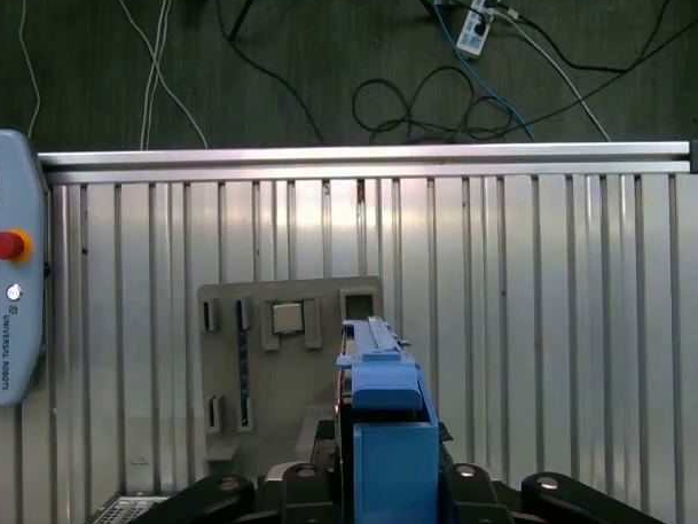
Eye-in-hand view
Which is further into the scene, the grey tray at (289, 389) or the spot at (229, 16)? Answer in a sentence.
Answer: I think the spot at (229, 16).
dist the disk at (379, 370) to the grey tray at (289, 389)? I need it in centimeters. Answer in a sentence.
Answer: It's about 41.1 centimetres.
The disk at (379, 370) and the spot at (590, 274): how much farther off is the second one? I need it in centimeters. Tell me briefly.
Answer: Around 40.0 centimetres deeper.
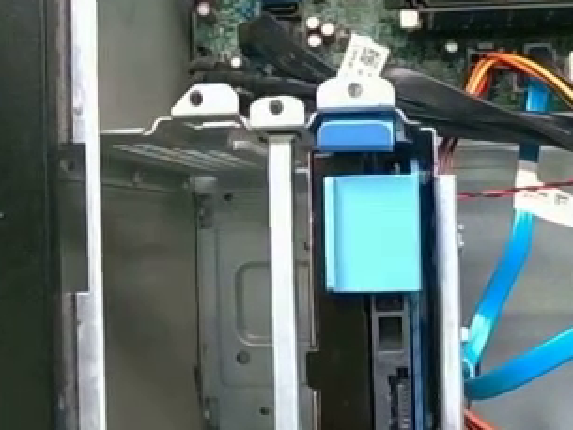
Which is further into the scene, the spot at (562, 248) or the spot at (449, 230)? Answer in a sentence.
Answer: I think the spot at (562, 248).
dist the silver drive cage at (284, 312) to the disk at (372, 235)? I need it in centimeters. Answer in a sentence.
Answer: It's about 2.7 centimetres.
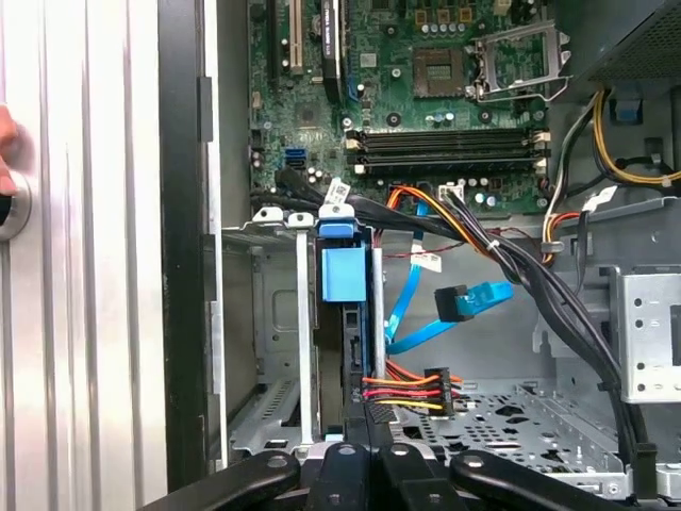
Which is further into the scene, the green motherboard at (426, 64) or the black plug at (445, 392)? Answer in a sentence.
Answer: I think the green motherboard.
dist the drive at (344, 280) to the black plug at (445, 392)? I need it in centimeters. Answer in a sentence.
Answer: It's about 7.7 centimetres.
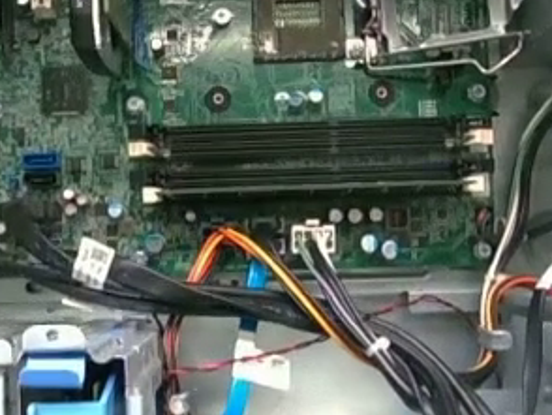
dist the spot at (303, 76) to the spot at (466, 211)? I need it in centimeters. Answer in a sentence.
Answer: It's about 9.7 centimetres.
